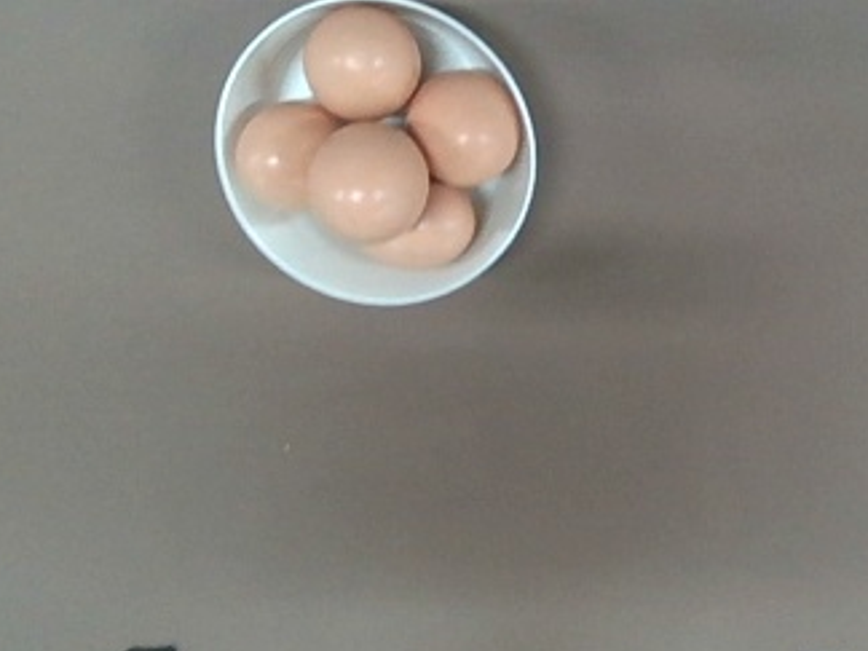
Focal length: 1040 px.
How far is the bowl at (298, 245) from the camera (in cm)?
38.5
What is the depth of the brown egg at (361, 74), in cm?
36.2
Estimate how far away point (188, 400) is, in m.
0.472
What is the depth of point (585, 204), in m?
0.432
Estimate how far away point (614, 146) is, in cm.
42.1
